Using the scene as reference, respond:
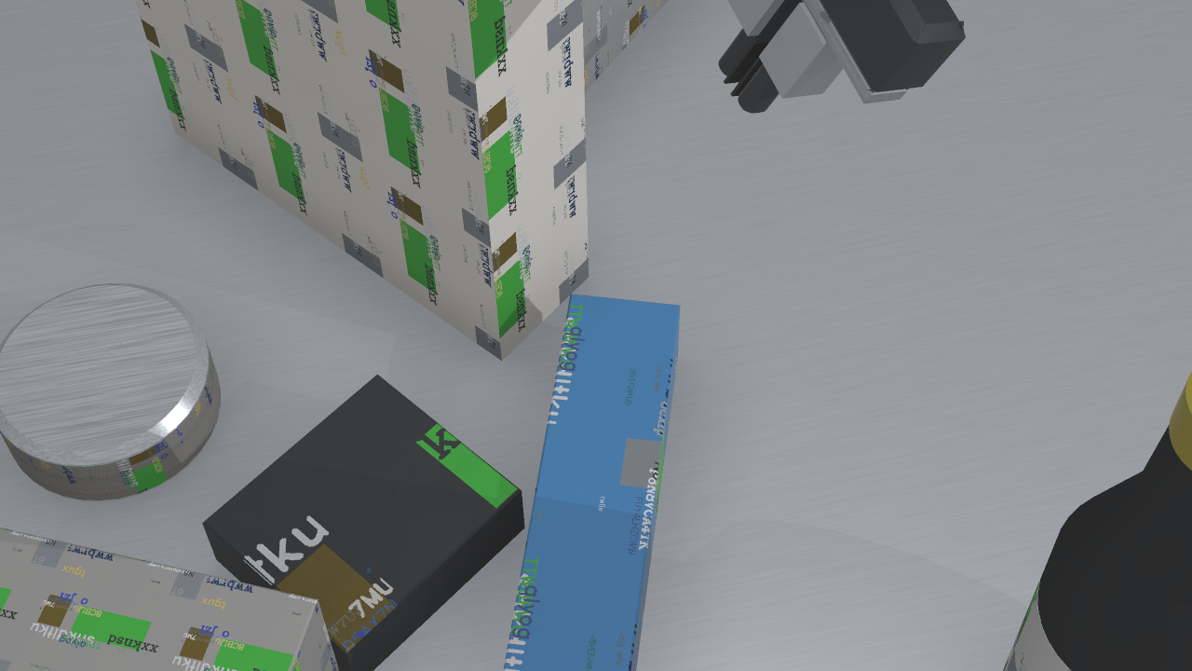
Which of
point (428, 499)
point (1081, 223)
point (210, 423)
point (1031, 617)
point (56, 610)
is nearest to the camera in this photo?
point (1031, 617)

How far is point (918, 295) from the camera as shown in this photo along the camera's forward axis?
0.758 meters

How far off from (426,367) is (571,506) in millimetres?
112

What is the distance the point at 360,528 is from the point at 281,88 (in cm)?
17.7

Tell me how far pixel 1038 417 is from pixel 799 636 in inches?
5.45

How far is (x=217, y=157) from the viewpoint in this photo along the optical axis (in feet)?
2.621

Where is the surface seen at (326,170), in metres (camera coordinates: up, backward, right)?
(0.067, -0.731, -0.109)

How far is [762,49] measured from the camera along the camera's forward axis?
0.694m

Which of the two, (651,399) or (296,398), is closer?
(651,399)

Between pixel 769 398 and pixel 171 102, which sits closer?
pixel 769 398

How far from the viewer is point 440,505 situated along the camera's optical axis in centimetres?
66.8

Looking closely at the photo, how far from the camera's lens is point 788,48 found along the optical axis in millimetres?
667

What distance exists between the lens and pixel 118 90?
830 millimetres

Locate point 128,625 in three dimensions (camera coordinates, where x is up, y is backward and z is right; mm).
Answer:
(-96, -599, -154)

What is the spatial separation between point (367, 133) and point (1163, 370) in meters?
0.332

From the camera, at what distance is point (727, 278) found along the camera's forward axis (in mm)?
764

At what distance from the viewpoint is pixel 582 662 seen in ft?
2.045
